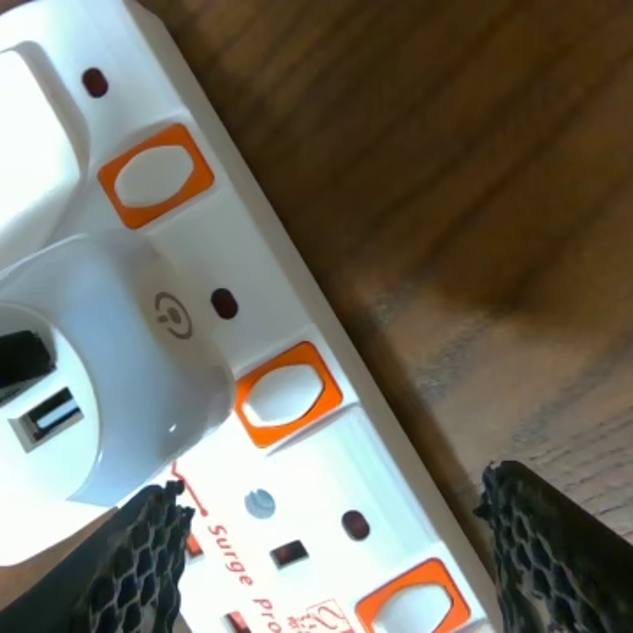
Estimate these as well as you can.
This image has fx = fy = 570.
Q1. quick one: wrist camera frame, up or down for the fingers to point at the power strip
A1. up

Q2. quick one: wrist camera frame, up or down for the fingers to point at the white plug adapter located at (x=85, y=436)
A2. up

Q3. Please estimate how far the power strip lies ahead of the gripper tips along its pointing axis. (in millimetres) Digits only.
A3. 54

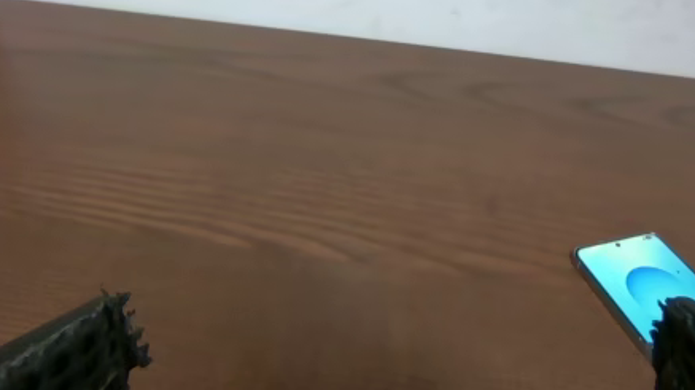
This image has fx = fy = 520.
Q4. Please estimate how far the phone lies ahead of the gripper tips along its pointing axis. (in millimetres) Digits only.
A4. 186

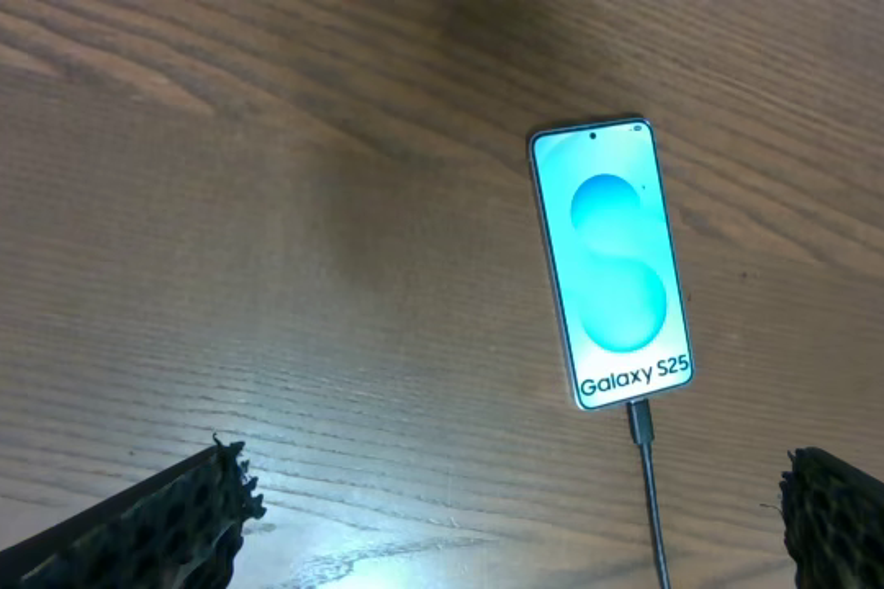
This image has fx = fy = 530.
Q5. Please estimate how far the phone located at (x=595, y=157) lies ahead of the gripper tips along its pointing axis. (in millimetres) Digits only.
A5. 206

